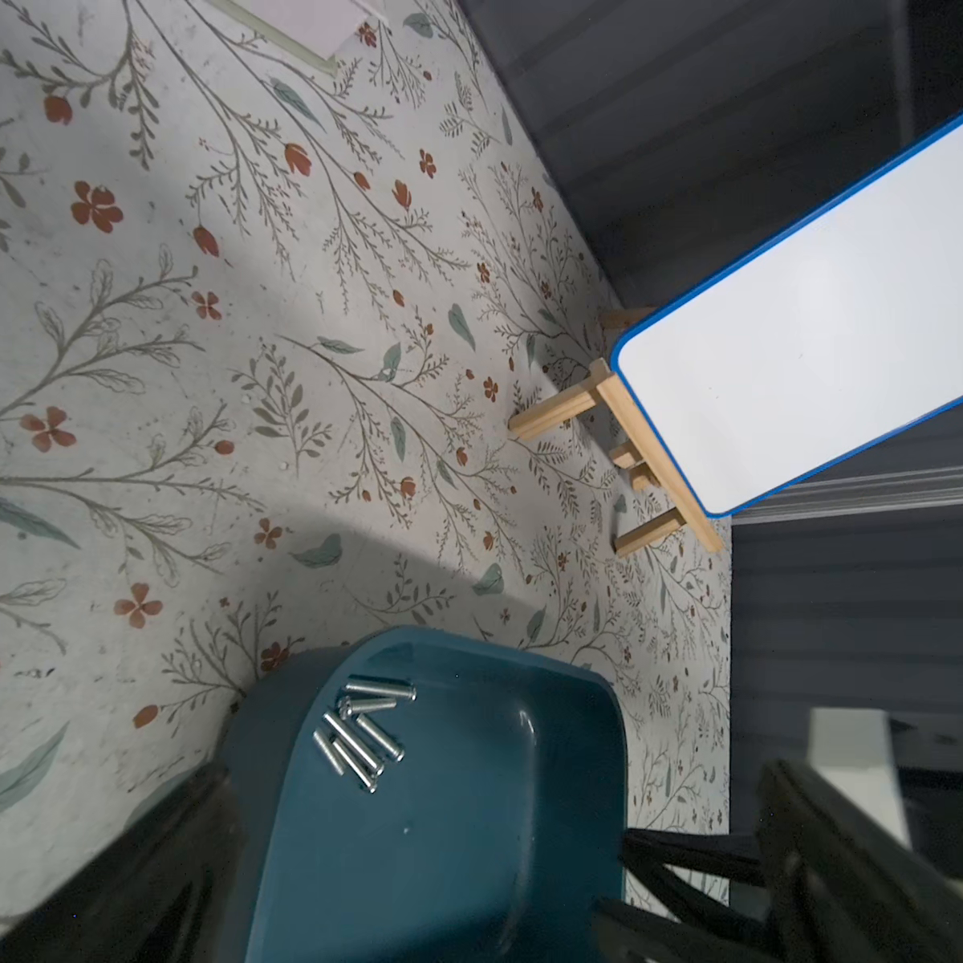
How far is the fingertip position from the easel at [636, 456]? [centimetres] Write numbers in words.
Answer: Thirty-four centimetres
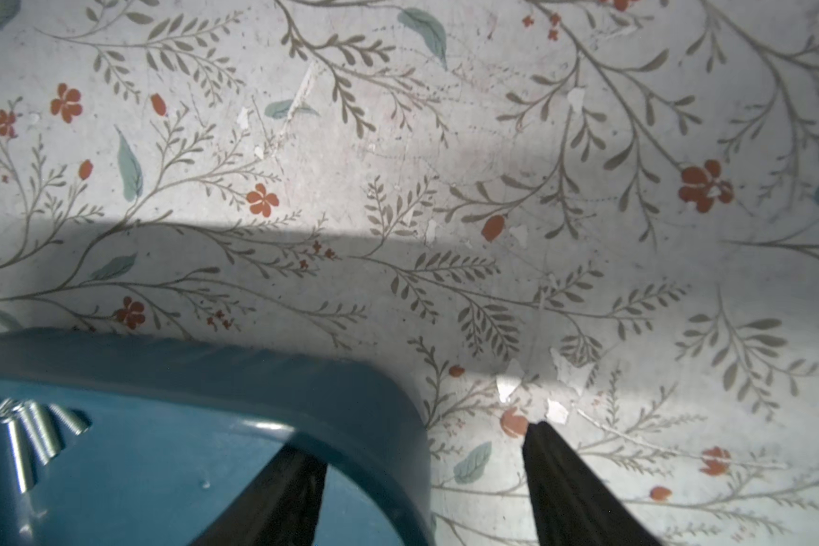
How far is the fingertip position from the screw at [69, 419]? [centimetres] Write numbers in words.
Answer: Nineteen centimetres
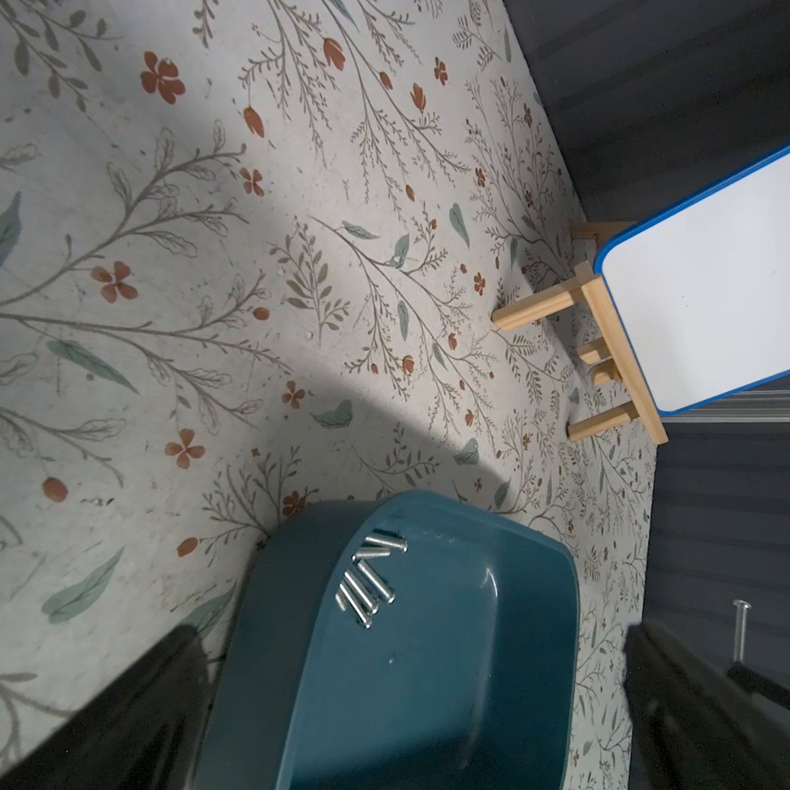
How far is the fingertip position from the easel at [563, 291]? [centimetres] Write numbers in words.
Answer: Twenty-nine centimetres
